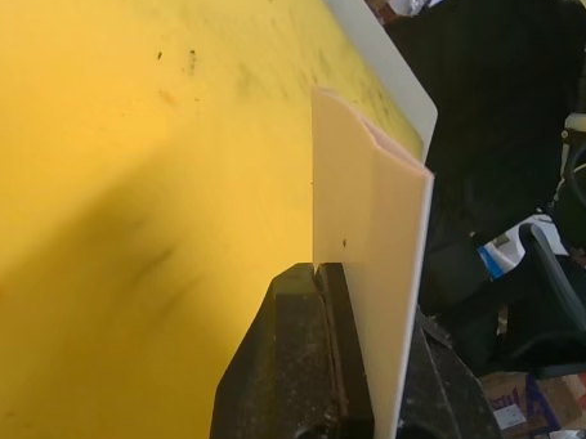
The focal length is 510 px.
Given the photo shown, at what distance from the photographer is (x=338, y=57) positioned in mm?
364

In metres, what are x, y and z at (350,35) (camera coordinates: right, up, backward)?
(0.053, 0.168, -0.473)

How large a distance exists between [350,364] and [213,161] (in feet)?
0.43

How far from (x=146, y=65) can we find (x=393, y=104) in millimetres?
267

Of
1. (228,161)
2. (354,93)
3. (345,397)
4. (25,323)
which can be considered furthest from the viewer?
(354,93)

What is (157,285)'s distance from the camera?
0.440 ft

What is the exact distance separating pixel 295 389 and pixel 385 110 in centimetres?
34.9

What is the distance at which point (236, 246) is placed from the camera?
171 millimetres

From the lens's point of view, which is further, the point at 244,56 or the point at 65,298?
the point at 244,56

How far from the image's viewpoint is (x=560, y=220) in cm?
38.1

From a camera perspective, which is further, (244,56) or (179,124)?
(244,56)

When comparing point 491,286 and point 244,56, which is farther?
point 491,286

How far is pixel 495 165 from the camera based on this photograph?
88.6 centimetres

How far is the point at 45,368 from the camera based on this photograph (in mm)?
99

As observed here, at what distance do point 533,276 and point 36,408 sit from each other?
1.00 m

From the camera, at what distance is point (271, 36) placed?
0.934 ft

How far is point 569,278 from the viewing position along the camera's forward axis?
112.8cm

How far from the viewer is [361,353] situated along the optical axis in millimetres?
65

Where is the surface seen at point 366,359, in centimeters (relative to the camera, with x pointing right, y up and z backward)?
(0.9, -1.8, -6.3)

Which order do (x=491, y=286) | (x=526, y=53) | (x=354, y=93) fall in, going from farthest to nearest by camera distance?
(x=491, y=286), (x=526, y=53), (x=354, y=93)

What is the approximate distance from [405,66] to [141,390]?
0.70 meters

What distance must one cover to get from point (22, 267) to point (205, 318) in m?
0.05

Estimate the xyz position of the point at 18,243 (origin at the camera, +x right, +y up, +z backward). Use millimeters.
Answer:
(-59, -5, -108)
